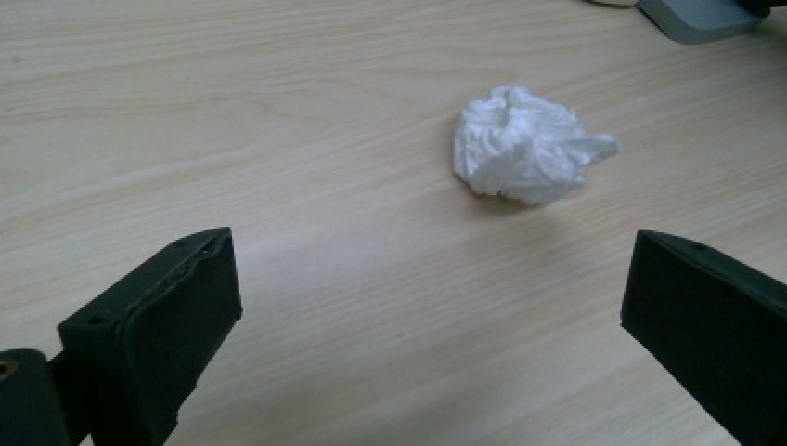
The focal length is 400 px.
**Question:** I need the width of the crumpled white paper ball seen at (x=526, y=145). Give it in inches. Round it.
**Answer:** approximately 2 inches

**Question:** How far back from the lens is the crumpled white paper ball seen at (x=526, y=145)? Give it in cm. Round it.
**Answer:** approximately 14 centimeters

